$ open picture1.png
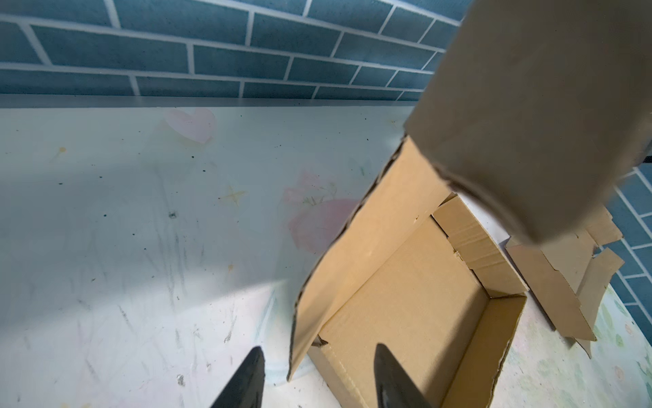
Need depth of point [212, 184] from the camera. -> 25.2 cm.
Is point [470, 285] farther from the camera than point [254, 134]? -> Yes.
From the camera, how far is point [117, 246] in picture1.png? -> 19.9 cm.
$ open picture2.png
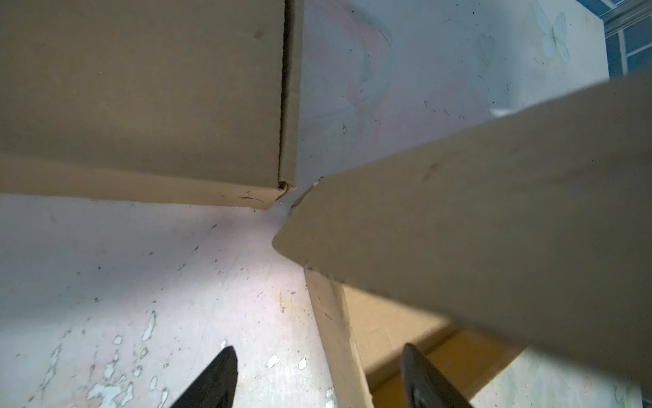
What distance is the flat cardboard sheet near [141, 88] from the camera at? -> 10.0 cm.
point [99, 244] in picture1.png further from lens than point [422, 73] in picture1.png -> No.
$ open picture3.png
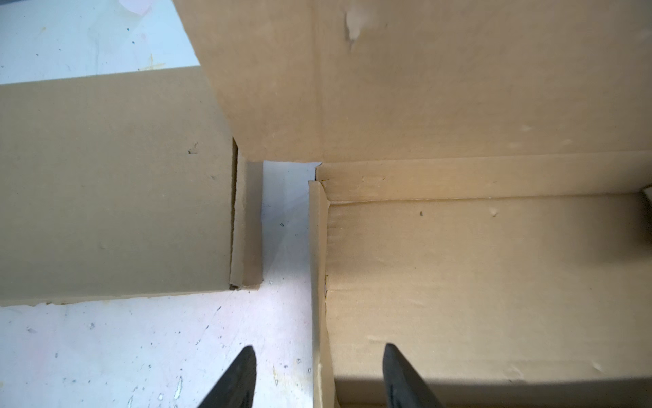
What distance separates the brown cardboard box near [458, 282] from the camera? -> 19.1 cm.
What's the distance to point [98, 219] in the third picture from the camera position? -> 16.3 cm.
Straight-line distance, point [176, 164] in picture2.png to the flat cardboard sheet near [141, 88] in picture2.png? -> 3.3 cm.
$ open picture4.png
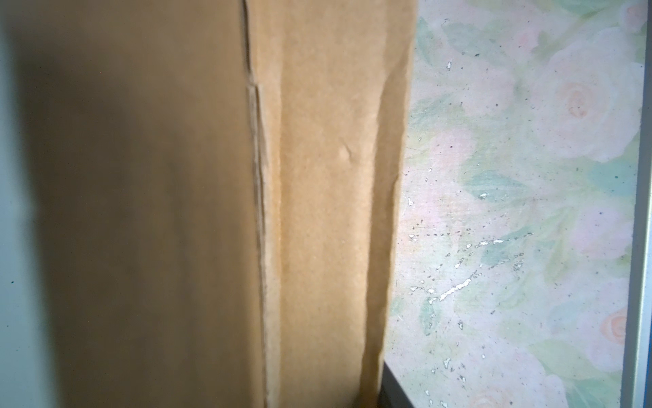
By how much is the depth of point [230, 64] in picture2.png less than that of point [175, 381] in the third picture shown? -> 7.6 cm.
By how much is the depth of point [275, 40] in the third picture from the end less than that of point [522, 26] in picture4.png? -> 6.6 cm.
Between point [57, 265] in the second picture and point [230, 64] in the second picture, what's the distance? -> 13.7 cm.
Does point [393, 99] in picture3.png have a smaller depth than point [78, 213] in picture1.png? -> Yes.
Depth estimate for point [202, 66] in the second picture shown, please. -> 11.0 cm.
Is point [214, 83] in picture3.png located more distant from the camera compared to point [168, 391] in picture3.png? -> No.
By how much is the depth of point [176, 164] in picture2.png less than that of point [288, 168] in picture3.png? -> 11.4 cm.
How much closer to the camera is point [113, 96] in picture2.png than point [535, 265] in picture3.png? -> 9.4 cm.
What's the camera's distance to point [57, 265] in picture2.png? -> 12.5 cm.
